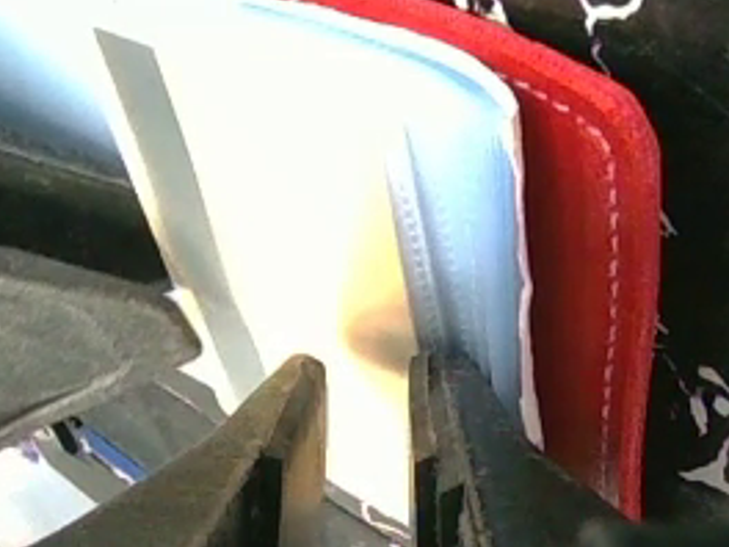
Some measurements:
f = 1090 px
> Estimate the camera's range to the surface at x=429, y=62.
11.4 cm
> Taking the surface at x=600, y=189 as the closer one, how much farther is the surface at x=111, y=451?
25.0 cm
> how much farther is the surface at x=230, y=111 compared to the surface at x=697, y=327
2.4 cm
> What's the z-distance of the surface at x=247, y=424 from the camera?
11.4 cm
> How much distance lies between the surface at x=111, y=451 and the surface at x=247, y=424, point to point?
26.0 cm
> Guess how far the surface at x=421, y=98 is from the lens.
11.5 cm
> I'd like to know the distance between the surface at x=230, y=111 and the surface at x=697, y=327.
6.5 cm
